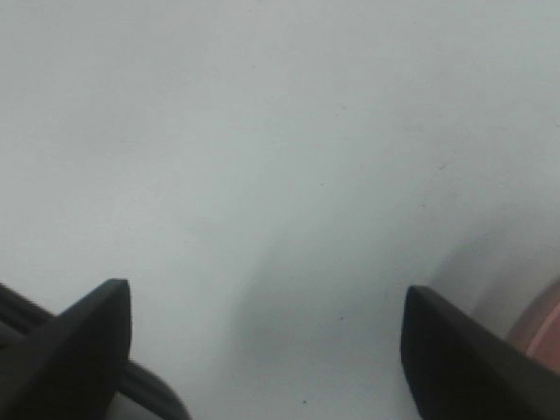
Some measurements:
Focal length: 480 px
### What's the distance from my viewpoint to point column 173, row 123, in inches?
Roughly 9.4 inches from the viewpoint.

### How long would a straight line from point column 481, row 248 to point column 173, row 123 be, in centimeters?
~16.6 centimeters

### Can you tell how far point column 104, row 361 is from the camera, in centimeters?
Maybe 10.0 centimeters.

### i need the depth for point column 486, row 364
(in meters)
Estimated at 0.086 meters.

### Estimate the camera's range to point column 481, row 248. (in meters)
Roughly 0.241 meters.

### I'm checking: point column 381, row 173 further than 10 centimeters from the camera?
yes

